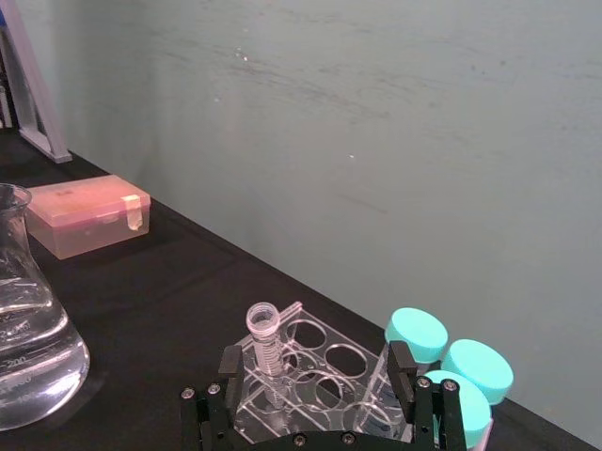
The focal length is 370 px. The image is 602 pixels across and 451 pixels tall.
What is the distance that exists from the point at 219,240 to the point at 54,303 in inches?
10.42

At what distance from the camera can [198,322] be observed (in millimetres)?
363

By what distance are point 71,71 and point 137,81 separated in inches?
14.42

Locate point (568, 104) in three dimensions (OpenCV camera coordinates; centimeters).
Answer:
(38.7, -17.5, 52.7)

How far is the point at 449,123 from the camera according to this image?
63.0 centimetres

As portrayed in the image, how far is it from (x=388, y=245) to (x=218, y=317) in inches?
18.81

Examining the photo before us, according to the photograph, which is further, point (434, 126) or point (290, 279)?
point (434, 126)

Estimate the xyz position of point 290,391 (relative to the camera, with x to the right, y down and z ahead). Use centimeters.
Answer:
(-0.6, 10.8, 24.2)

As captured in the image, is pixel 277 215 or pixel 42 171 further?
pixel 277 215

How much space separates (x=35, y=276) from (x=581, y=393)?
816mm

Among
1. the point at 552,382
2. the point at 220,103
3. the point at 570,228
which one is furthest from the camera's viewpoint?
the point at 220,103

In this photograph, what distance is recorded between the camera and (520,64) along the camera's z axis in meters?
0.547

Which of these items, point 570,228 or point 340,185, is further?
point 340,185

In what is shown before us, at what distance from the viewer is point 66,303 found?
1.160 feet

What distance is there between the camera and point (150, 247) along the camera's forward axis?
46.1cm

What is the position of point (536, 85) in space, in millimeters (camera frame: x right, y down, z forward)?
(351, -208, 543)

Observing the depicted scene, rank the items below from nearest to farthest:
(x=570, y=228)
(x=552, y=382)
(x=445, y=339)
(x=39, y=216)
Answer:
(x=445, y=339) < (x=39, y=216) < (x=570, y=228) < (x=552, y=382)

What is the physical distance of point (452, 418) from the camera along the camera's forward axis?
12.3cm

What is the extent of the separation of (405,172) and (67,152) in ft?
1.996

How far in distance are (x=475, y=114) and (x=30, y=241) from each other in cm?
65.7

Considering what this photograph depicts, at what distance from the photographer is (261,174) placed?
906mm

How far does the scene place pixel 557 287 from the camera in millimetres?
608

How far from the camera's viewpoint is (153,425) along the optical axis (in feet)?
0.860
